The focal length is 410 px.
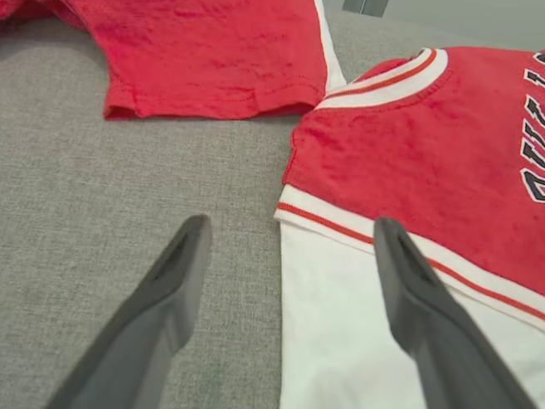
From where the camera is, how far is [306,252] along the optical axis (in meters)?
0.188

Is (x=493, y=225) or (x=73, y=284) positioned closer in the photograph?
(x=73, y=284)

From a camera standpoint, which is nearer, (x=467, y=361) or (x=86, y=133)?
(x=467, y=361)

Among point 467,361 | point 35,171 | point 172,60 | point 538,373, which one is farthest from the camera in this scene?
point 172,60

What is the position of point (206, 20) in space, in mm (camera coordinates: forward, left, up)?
(251, 40, 114)

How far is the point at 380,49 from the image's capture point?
34.0 cm

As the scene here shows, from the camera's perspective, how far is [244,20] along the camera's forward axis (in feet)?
0.825

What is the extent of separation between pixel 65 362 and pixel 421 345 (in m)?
0.138

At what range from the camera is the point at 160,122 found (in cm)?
23.6

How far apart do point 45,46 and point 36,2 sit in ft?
0.094

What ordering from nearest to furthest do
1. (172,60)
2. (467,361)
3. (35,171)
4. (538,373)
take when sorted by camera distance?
1. (467,361)
2. (538,373)
3. (35,171)
4. (172,60)

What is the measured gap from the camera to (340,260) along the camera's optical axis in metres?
0.188

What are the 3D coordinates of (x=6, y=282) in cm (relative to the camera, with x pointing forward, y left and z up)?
(16.9, 11.1, -3.3)

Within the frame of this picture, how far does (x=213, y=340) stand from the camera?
16.7 cm

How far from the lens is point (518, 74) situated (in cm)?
26.5

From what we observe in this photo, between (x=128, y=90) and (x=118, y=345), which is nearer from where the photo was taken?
(x=118, y=345)

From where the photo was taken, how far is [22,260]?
17.5 cm

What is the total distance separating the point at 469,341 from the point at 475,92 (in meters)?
0.205

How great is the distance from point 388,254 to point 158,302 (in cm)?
5.1

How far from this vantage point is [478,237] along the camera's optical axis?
0.201 metres

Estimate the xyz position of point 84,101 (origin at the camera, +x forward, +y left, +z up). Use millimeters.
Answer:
(240, 110, 60)

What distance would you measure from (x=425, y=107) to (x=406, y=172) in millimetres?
42

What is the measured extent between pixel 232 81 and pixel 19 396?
0.192 meters
